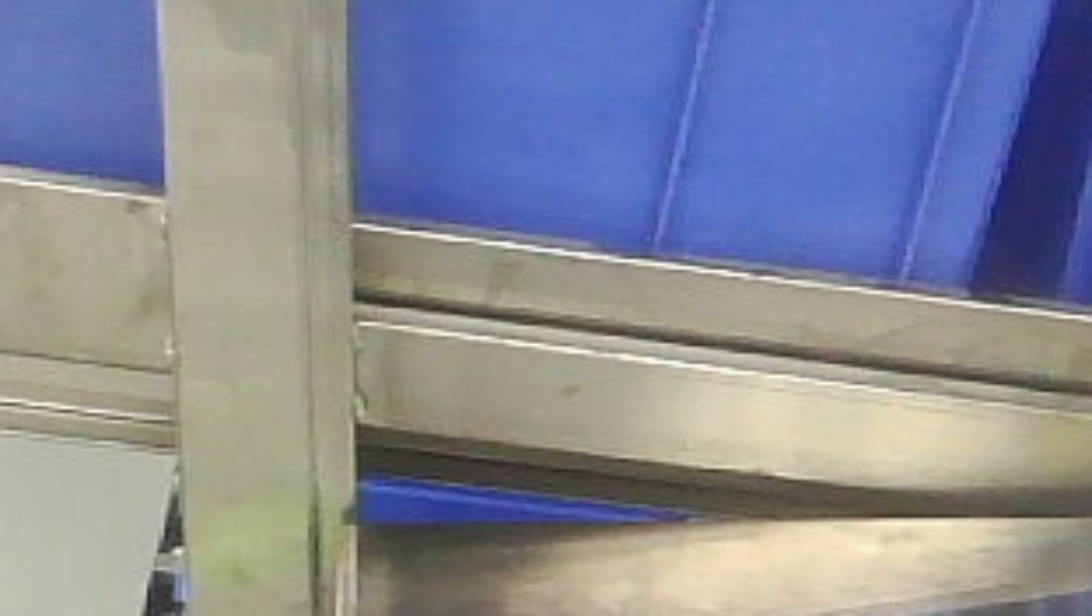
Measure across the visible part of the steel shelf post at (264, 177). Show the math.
Actual span ≈ 6.2 cm
Endpoints: (164, 180), (346, 175)
Span in pixels = √((346 - 164)² + (180 - 175)²) = 182 px
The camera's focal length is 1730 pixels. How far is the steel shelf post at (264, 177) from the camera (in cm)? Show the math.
Distance = focal length · actual span / span in pixels = 1730 · 6.2 / 182 = 58.9 cm
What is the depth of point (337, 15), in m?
0.574
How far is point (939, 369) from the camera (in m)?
0.660
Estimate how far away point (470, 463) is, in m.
0.636
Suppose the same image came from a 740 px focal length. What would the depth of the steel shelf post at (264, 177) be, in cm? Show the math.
Distance = focal length · actual span / span in pixels = 740 · 6.2 / 182 = 25.2 cm
